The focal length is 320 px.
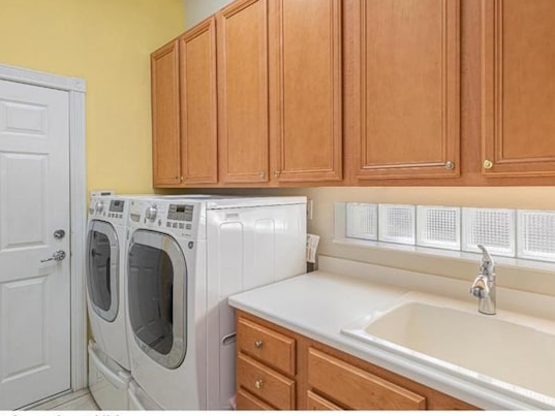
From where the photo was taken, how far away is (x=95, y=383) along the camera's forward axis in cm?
209

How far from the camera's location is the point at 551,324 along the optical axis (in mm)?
1055

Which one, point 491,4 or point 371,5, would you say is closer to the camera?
point 491,4

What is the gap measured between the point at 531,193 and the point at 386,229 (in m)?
0.66

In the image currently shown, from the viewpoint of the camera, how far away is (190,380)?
4.31 feet

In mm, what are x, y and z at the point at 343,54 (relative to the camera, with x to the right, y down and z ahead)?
(271, -627, 1294)

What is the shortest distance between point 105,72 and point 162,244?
61.0 inches

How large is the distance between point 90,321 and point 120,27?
2013 millimetres

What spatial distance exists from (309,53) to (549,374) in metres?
1.44

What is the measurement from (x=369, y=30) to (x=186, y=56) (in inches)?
51.7

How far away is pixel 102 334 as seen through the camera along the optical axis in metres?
1.95

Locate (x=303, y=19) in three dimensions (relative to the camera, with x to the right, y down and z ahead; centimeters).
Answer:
(12, -83, 141)

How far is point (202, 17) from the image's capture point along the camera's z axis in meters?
2.47

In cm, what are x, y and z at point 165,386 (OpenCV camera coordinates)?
(-47, 77, 144)

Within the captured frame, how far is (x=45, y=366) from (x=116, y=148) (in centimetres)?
146

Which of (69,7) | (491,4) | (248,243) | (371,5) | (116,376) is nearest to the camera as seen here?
(491,4)

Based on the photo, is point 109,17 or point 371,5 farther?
point 109,17

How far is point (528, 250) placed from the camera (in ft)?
4.06

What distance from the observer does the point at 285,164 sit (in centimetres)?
153

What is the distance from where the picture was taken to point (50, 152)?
2.08 m

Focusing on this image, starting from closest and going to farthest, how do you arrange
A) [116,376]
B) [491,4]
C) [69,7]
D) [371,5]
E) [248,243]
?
[491,4], [371,5], [248,243], [116,376], [69,7]

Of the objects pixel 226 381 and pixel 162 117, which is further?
pixel 162 117

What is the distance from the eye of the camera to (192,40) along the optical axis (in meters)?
2.02
